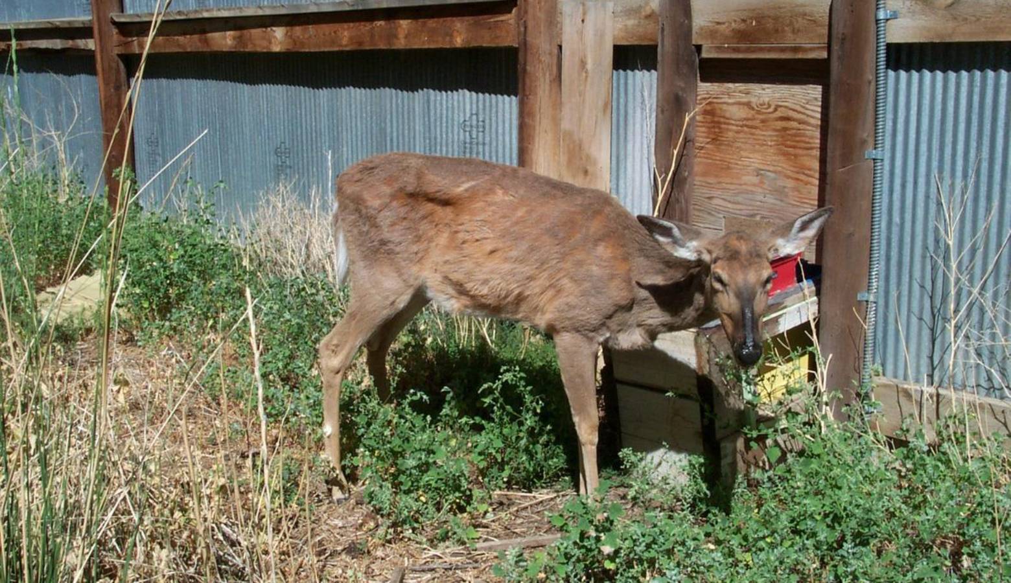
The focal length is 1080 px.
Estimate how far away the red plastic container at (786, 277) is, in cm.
596.9
